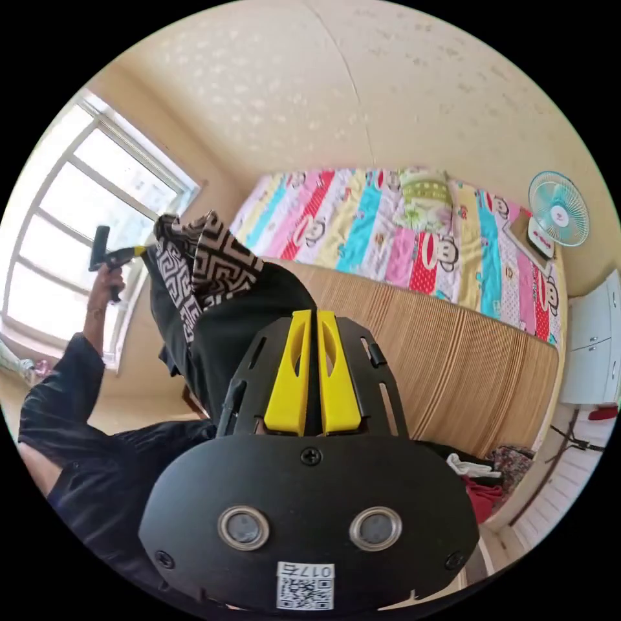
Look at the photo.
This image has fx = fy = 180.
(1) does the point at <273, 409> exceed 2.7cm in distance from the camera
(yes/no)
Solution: Yes.
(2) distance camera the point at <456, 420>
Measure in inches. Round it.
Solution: 14in.
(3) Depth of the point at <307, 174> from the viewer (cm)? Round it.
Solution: 89cm.
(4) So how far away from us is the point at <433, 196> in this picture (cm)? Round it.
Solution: 51cm.
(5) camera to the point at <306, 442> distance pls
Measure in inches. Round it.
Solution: 2in.
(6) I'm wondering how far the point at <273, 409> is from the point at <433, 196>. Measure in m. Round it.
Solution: 0.85m.
